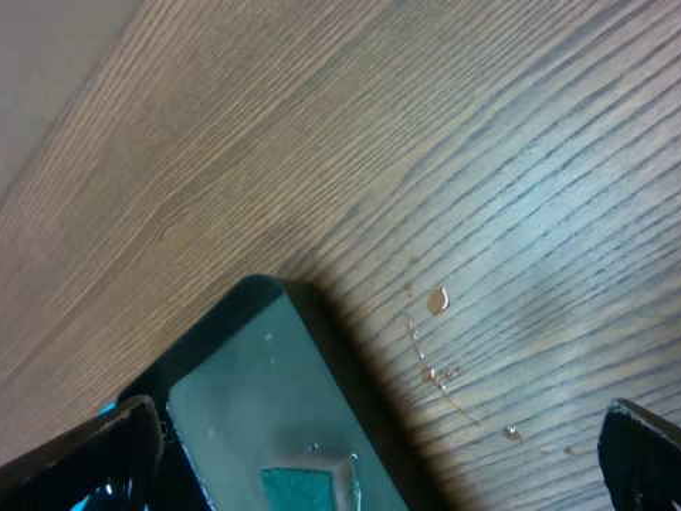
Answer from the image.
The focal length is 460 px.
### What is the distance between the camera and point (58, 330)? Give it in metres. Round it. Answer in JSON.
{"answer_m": 0.45}

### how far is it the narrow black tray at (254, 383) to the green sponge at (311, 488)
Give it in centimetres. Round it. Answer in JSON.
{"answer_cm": 8}

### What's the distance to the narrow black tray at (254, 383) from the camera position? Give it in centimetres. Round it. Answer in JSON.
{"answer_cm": 32}

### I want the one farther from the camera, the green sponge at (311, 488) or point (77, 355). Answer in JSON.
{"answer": "point (77, 355)"}

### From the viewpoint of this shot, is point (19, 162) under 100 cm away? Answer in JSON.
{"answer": true}

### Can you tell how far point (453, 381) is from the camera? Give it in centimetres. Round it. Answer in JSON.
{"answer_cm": 25}

